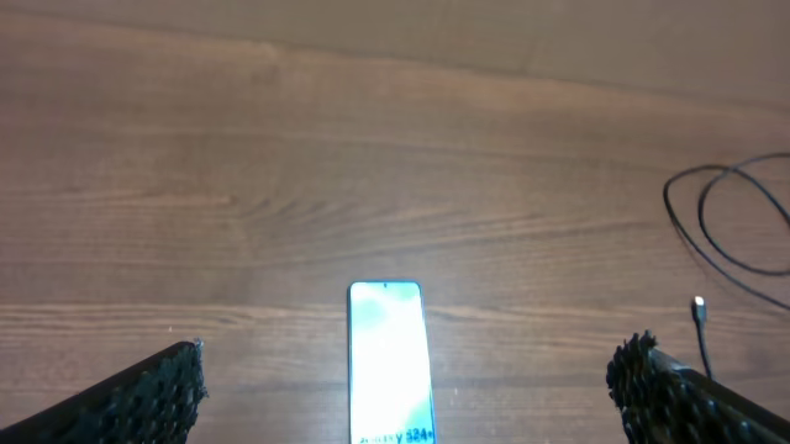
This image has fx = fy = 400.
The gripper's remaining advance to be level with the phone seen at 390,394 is 7.6 in.
